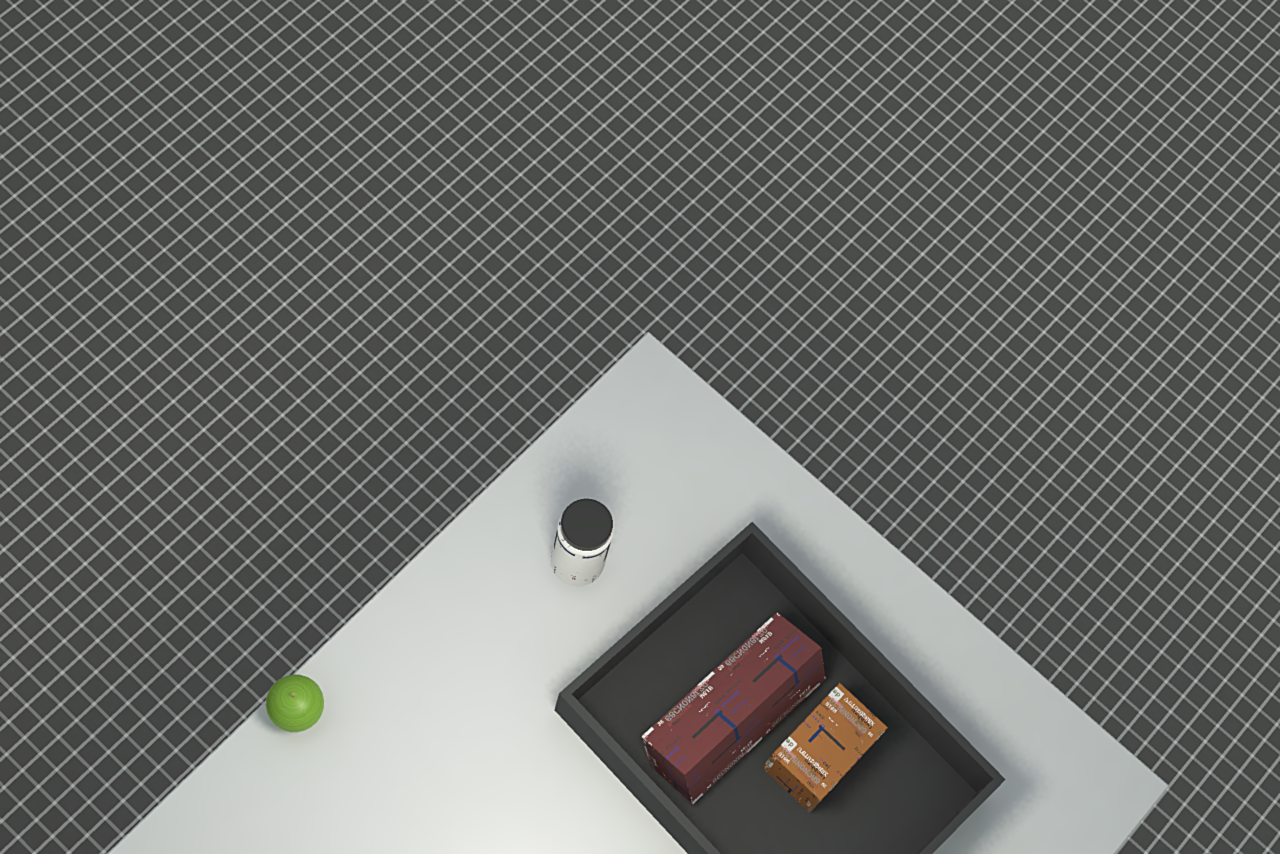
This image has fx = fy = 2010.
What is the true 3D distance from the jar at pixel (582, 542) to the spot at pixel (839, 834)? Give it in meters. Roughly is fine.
0.4m
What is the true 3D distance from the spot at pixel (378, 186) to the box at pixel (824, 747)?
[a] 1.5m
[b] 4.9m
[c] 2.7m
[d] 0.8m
a
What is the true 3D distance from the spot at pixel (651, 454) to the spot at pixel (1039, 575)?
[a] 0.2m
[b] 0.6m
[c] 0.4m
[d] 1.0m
d
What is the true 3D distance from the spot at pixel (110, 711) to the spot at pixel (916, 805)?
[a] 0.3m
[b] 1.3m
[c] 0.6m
b
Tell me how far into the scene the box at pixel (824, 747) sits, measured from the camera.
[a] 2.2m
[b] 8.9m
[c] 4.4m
a
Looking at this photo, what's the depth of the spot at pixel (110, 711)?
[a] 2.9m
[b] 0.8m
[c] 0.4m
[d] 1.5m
a
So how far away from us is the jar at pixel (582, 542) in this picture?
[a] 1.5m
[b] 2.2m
b
